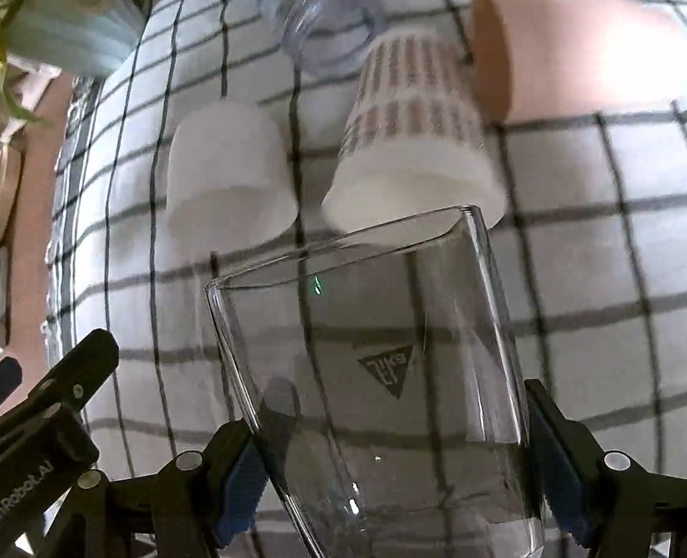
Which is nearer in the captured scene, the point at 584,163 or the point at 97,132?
the point at 584,163

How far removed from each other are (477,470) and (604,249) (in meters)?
0.138

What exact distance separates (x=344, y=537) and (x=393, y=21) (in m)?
0.274

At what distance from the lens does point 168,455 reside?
225 mm

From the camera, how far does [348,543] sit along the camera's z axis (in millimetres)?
78

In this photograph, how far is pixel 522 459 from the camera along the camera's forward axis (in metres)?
0.077

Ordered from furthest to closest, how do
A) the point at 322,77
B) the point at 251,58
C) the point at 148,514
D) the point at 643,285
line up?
the point at 251,58 → the point at 322,77 → the point at 643,285 → the point at 148,514

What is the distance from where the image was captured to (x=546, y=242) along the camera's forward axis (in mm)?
164

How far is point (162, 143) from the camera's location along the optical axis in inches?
10.34

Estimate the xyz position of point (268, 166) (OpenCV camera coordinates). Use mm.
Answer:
(-36, -52, 168)

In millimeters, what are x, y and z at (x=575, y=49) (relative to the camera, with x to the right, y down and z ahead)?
(91, -98, 113)

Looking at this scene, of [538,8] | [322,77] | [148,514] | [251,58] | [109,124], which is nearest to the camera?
[148,514]

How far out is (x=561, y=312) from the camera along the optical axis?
0.515 ft

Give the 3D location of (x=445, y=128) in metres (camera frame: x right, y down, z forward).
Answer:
(0.036, -0.055, 0.126)

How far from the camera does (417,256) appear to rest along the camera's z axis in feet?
0.269

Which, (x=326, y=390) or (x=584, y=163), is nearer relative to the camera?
(x=326, y=390)

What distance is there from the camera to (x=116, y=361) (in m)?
0.149

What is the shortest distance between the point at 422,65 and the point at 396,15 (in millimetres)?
115

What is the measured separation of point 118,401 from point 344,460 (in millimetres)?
251

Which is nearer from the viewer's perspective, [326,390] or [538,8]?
[326,390]

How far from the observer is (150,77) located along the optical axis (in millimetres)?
290

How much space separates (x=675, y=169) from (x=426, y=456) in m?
0.201

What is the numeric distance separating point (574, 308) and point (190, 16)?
1.351 ft
